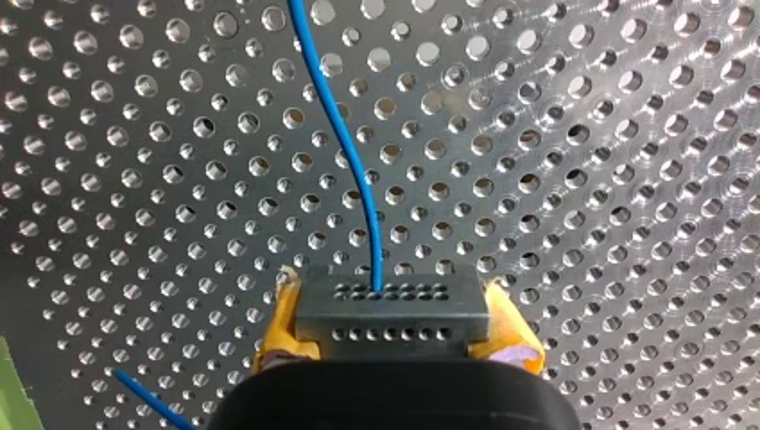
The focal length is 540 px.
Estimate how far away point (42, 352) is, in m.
0.299
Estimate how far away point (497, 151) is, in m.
0.236
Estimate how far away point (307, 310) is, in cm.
11.9
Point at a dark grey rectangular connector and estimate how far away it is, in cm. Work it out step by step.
Position in the image: (418, 319)
Endpoints: (296, 313), (486, 313)
Span in pixels = 486 - 296 = 190 px
Real span ~ 4.2 cm
Depth = focal length * real span / span in pixels = 540 * 4.2 / 190 = 11.9 cm
